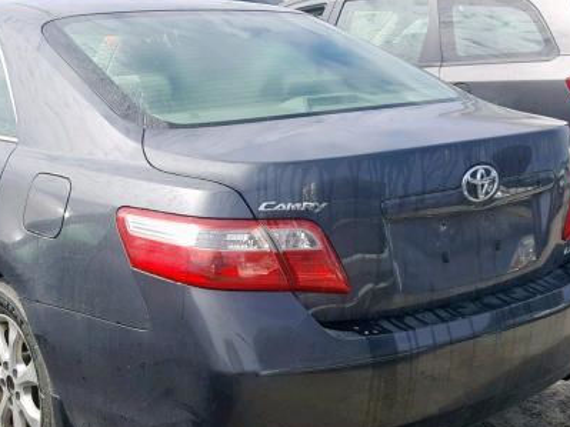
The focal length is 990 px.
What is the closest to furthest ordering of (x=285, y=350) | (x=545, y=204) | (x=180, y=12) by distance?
(x=285, y=350) < (x=545, y=204) < (x=180, y=12)

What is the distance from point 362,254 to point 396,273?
127mm

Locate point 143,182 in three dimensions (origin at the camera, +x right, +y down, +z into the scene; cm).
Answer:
(-38, -9, 265)

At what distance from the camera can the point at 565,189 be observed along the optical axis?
314 centimetres

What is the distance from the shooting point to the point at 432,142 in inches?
111

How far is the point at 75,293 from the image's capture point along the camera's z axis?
9.01 ft

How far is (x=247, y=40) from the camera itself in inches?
141

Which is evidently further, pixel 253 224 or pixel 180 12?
pixel 180 12

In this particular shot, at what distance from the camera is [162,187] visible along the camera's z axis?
2.60 m

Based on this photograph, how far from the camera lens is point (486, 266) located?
288 centimetres

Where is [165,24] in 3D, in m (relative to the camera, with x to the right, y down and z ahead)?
(-0.43, -0.67, 3.55)

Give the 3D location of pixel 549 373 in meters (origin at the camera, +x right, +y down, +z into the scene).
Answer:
(0.82, 0.50, 3.10)

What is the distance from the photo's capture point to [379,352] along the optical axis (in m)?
2.57

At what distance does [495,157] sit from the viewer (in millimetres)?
2882

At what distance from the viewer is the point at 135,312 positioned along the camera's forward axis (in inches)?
102

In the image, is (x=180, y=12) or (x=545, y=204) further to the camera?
(x=180, y=12)

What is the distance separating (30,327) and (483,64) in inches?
145

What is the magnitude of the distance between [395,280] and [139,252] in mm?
688

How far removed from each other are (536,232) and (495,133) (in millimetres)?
336

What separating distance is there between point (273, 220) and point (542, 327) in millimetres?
961

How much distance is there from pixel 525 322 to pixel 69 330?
4.31 feet

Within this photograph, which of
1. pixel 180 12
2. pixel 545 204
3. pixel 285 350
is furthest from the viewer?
pixel 180 12
